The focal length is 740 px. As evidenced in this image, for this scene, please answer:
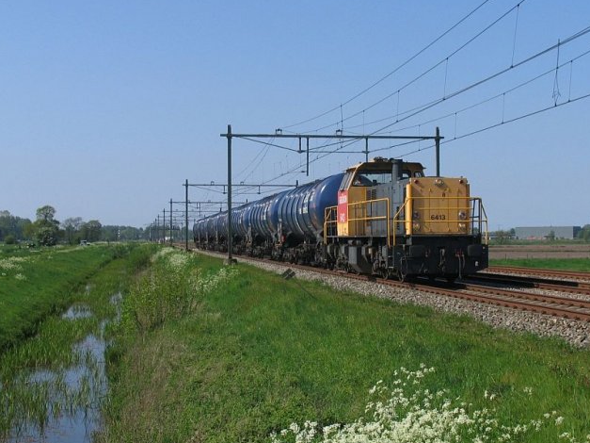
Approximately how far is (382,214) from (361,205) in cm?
195

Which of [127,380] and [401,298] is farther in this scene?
[401,298]

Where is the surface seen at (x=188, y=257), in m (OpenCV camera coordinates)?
(-7.04, 2.41, 49.20)

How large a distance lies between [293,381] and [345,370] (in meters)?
0.75

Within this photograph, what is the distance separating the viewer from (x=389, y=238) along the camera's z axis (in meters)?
22.5

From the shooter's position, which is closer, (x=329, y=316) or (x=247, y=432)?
(x=247, y=432)

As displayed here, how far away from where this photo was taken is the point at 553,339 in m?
12.1

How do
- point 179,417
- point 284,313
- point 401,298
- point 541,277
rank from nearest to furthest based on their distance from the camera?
point 179,417
point 284,313
point 401,298
point 541,277

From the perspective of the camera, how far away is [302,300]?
1830cm

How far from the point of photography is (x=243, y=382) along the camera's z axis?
11106mm

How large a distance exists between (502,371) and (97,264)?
6574 cm

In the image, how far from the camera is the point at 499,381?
858 centimetres

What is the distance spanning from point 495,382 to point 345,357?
9.59ft

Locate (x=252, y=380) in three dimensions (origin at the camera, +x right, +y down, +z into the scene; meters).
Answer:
(-0.63, 2.37, 11.08)

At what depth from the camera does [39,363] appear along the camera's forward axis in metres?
18.9

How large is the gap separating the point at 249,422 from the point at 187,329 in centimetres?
924

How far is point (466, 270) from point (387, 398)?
43.9ft

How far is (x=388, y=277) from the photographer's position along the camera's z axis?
984 inches

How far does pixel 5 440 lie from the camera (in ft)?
40.3

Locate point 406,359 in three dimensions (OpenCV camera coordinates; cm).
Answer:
(153, 190, 1017)

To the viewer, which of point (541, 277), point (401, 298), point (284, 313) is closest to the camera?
point (284, 313)

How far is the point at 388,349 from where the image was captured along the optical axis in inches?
434

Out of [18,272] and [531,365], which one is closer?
[531,365]
